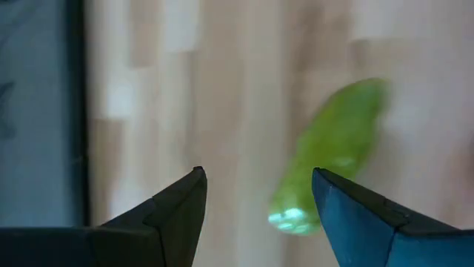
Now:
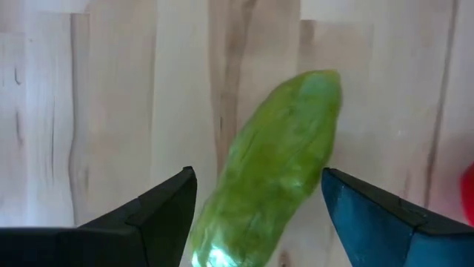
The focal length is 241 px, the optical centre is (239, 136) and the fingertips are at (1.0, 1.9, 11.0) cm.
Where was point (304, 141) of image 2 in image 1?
[351, 134]
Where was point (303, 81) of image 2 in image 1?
[354, 88]
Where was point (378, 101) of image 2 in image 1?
[423, 102]
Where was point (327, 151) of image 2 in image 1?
[370, 142]
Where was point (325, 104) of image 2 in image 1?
[369, 106]
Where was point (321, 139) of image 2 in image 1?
[364, 132]
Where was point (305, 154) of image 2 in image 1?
[354, 144]
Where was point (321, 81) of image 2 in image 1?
[368, 88]
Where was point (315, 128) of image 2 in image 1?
[360, 125]
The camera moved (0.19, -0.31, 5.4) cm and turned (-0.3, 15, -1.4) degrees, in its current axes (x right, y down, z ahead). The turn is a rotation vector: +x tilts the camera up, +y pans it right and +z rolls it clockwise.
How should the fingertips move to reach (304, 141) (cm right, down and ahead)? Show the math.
In image 1: (351, 134)
Lens distortion: small, but the point shifts too little to triangulate reliably
Depth by eye ~ 11.8 cm
Right of the camera = (x - centre x) * depth / focal length = (304 - 239) * 11.8 / 241 = 3.2 cm
Down from the camera = (y - centre y) * depth / focal length = (141 - 136) * 11.8 / 241 = 0.2 cm
From the fingertips = (right, down, depth) - fingertips = (3.2, 0.2, 11.8) - (1.0, 1.9, 11.0) = (2.2, -1.7, 0.8) cm
Between the fingers? maybe
